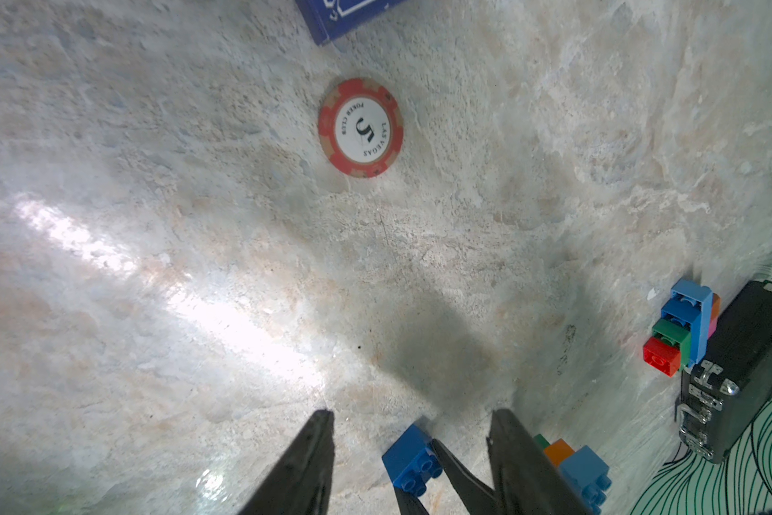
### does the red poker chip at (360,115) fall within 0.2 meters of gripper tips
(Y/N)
Y

